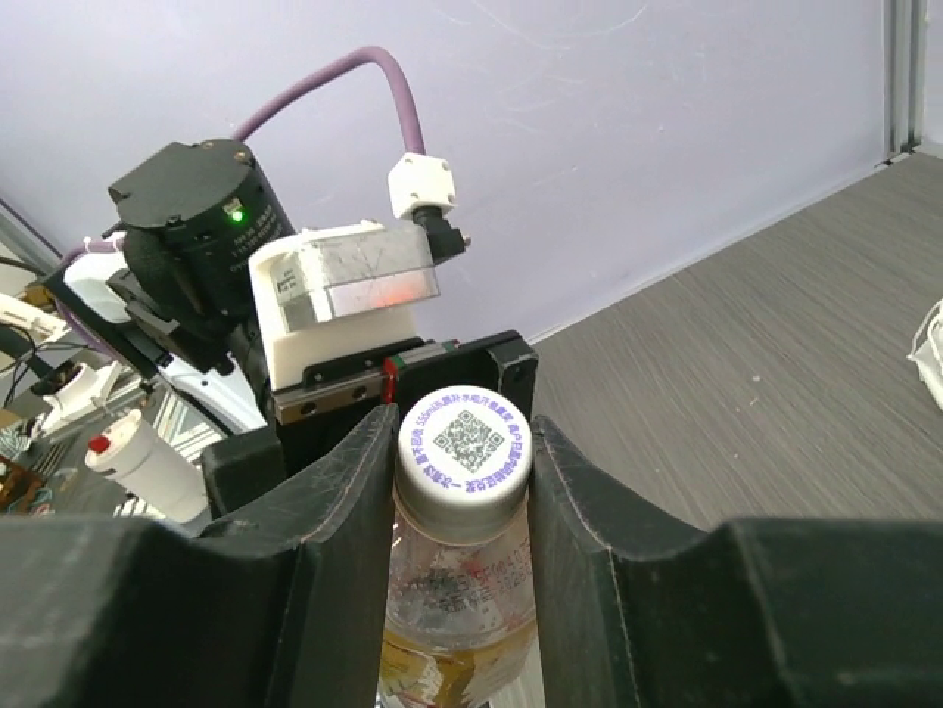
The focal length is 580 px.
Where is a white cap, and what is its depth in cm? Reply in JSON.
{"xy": [466, 443], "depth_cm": 12.7}
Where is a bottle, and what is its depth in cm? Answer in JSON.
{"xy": [460, 630], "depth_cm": 14.3}
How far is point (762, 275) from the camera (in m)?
0.685
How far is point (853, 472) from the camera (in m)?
0.478
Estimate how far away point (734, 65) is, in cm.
68.5
